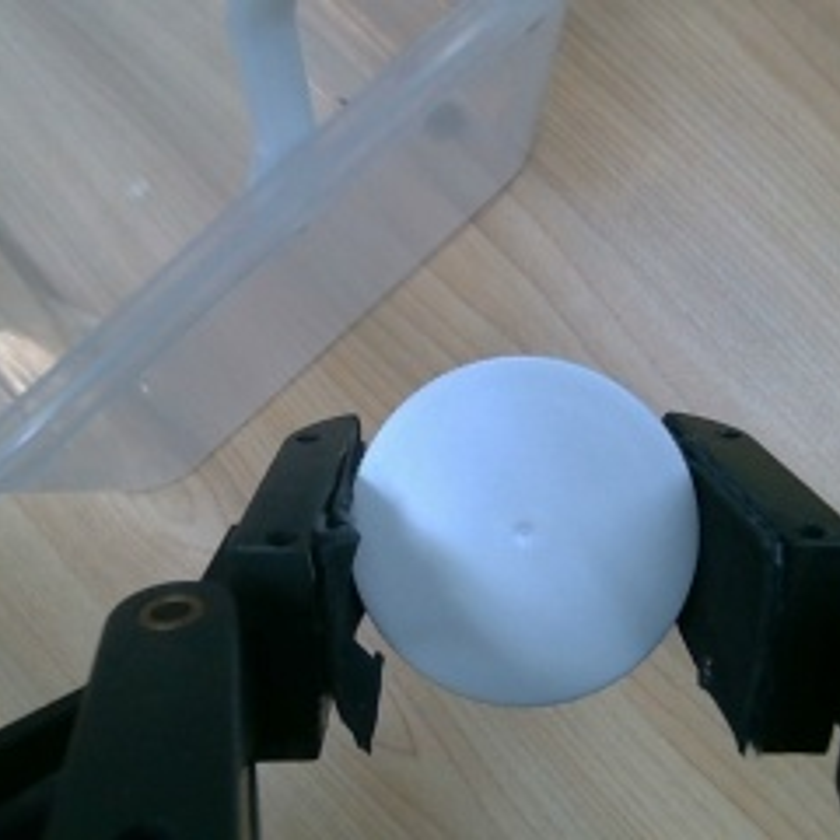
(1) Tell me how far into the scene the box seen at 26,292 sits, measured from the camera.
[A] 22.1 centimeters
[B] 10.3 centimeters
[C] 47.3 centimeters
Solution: [A]
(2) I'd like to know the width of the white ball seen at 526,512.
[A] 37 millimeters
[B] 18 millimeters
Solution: [A]
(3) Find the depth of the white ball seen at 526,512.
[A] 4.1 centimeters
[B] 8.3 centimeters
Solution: [B]
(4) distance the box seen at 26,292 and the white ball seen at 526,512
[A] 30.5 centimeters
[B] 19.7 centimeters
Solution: [B]
